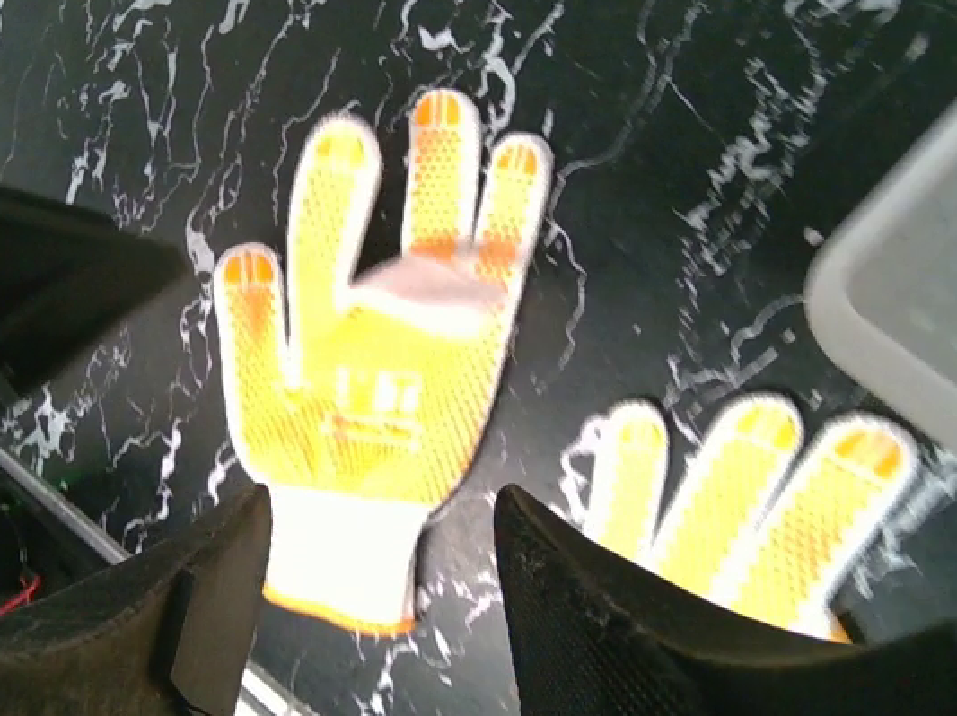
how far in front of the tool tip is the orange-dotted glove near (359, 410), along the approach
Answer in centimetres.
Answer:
about 11.7 centimetres
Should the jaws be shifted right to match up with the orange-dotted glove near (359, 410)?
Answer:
no
